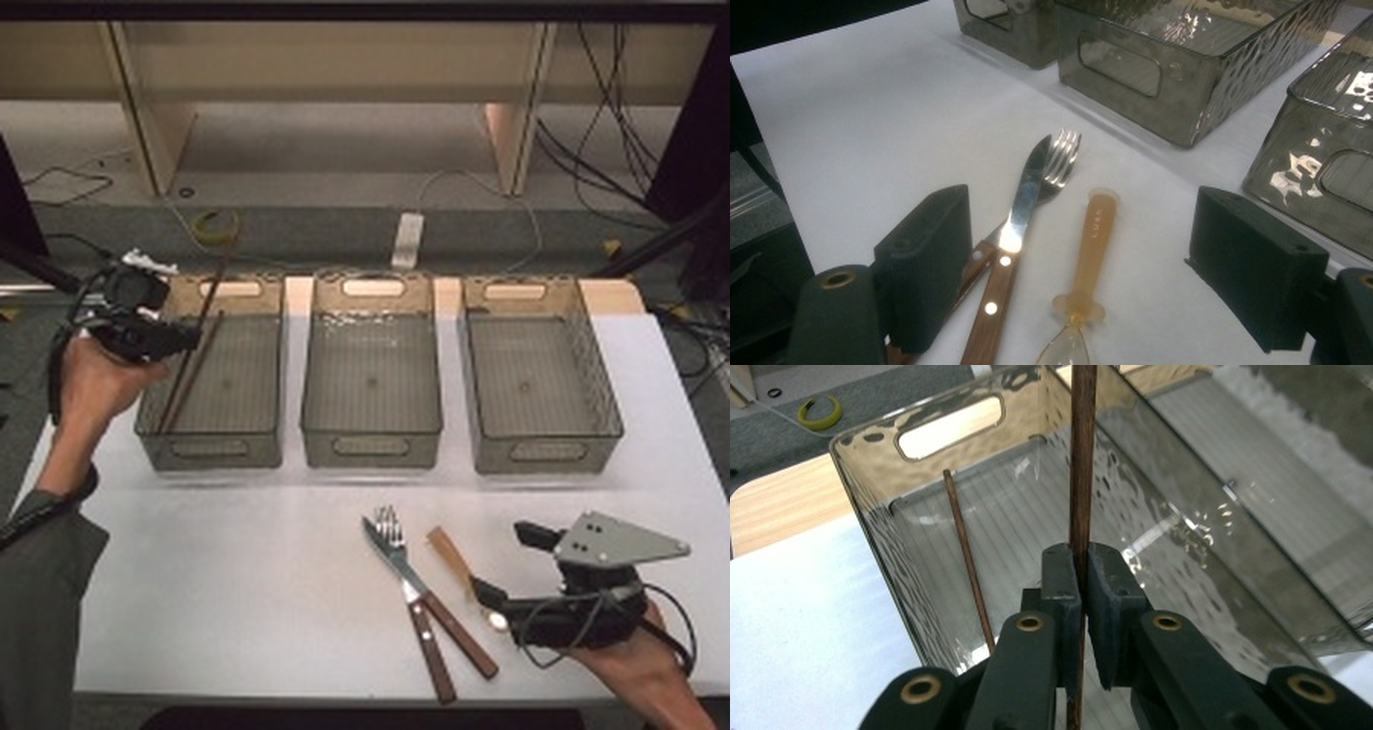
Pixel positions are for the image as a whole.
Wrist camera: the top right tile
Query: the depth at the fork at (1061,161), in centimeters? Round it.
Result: 25 centimeters
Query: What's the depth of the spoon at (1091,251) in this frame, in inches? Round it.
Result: 7 inches
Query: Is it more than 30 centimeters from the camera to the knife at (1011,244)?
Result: nope
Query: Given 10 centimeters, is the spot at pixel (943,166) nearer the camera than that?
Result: nope
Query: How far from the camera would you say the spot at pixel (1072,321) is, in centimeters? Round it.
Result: 17 centimeters
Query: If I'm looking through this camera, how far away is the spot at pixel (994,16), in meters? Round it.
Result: 0.34 meters
